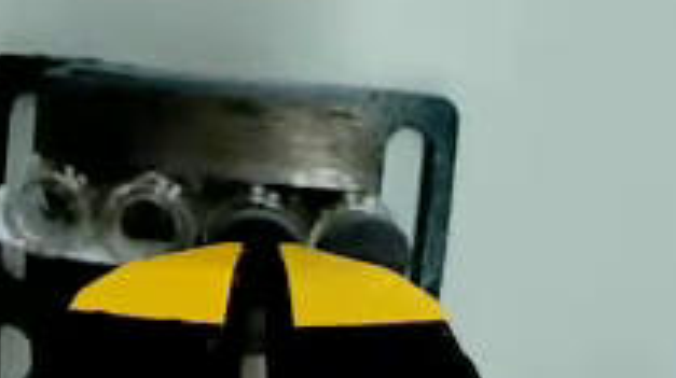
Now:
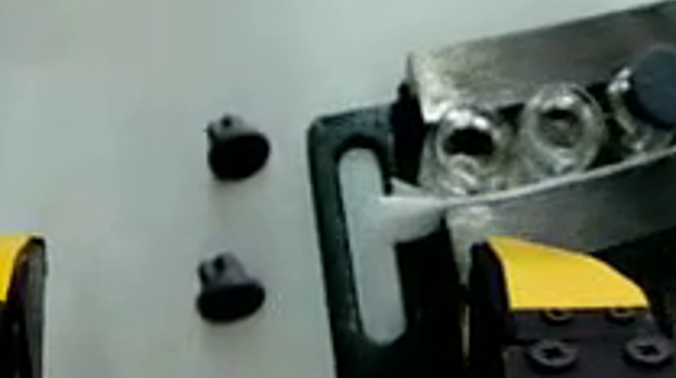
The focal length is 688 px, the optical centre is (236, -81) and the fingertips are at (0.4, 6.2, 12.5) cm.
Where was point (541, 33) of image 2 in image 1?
[197, 96]
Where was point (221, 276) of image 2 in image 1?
out of view
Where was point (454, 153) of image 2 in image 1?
[40, 199]
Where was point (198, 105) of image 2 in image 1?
out of view
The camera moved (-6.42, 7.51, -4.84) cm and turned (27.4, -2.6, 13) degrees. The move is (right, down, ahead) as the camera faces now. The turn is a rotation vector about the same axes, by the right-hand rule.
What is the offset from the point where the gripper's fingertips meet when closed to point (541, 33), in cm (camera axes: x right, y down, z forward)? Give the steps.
Match in image 1: (197, 96)
Lens distortion: large, but it has little effect on this depth
Without the rotation = (197, 96) rotated by (-27.4, 2.6, -13) degrees = (320, 533)
Parallax in y = 533 - 33 = 500 px
Pixels from centre = 533 - (-81) = 614 px
Depth = (focal length * move down - pixels from centre * move ahead) / parallax = (688 * 7.51 - 614 * (-4.84)) / 500 = (5166.88 - (-2971.76)) / 500 = 8138.64 / 500 = 16.3 cm
Right of the camera ≈ 7.8 cm
Down from the camera ≈ 3.0 cm
From the fingertips = (right, down, depth) - fingertips = (7.8, 3.0, 16.3) - (0.4, 6.2, 12.5) = (7.4, -3.2, 3.8) cm
Between the fingers? no
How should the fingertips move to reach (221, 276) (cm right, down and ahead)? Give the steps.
Match in image 1: out of view, so can't triangulate
Depth ≈ 16.2 cm
Right of the camera ≈ -0.4 cm
Down from the camera ≈ 9.3 cm
From the fingertips = (right, down, depth) - fingertips = (-0.4, 9.3, 16.2) - (0.4, 6.2, 12.5) = (-0.8, 3.1, 3.7) cm
Between the fingers? no
